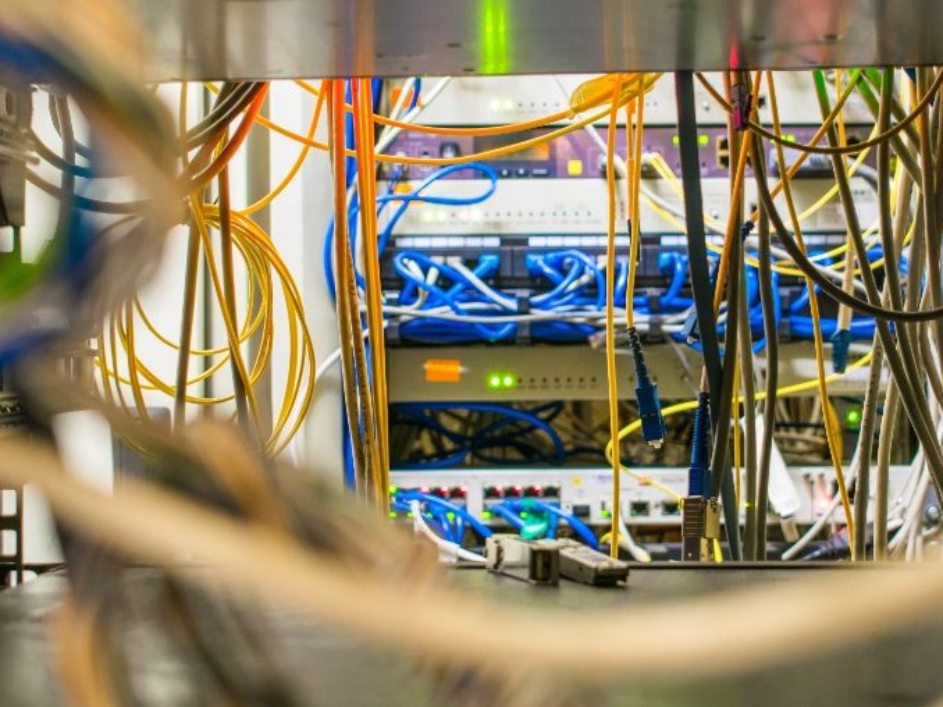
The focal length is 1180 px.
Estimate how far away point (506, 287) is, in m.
0.995
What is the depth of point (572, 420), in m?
1.106
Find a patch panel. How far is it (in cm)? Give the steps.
Location: (598, 490)
Opposite edges: (390, 482), (903, 482)
Size in pixels = 903 - 390 = 513 px
Physical size ≈ 43.0 cm
Distance = focal length * physical size / size in pixels = 1180 * 43.0 / 513 = 98.9 cm
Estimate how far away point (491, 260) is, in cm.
99.2
